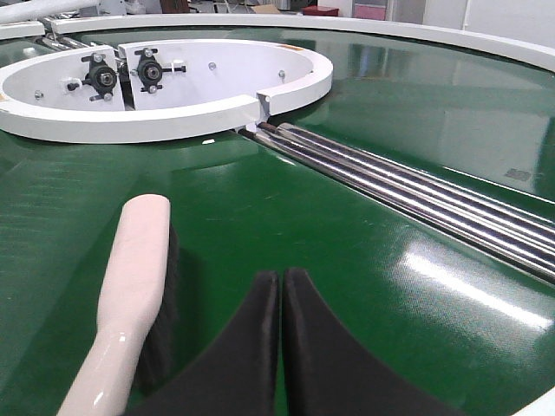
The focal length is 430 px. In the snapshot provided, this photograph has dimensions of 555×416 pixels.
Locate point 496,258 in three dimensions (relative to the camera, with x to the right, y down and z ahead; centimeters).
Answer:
(19.0, 5.6, 37.8)

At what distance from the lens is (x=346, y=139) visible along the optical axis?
0.624 meters

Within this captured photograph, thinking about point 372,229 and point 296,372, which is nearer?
point 296,372

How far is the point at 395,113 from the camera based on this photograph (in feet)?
2.348

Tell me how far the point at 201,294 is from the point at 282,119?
0.421m

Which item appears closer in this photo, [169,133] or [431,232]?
[431,232]

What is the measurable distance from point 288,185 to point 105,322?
0.957 ft

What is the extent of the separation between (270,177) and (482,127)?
35.8 centimetres

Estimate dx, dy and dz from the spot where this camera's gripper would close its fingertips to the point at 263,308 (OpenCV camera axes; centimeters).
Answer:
(-0.3, -0.5, -2.6)

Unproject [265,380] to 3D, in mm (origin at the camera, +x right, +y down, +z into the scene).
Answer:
(-2, 30, 69)

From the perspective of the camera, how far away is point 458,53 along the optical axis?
1.132 metres

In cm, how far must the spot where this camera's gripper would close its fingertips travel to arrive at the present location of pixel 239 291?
22.8

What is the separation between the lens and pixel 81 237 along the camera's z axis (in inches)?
16.01

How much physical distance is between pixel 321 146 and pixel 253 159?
0.101 m

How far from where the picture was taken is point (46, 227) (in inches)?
16.56

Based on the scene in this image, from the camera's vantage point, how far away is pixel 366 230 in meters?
0.412

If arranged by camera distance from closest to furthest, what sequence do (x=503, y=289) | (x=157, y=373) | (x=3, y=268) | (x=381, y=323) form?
(x=157, y=373)
(x=381, y=323)
(x=503, y=289)
(x=3, y=268)

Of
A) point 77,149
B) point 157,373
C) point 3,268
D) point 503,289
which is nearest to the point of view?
point 157,373

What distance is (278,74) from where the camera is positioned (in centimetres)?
102.9

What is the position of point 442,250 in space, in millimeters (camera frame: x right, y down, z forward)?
(146, 50, 384)

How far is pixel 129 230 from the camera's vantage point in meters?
0.315

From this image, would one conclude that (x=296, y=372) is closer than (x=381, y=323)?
Yes

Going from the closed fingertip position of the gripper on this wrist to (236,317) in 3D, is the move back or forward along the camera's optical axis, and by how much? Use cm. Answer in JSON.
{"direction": "back", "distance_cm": 3.2}

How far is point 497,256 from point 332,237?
0.143m

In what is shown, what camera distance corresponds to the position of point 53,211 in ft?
1.462

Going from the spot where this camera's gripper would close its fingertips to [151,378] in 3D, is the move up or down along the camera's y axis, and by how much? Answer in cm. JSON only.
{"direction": "down", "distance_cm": 8.6}

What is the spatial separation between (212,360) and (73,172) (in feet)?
1.662
